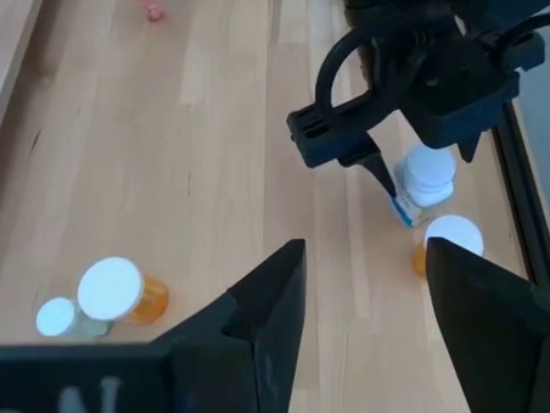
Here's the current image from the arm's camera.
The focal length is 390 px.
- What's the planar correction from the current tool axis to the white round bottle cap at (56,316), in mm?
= left: 209, then down: 127
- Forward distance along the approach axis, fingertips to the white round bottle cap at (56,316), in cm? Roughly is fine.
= 13
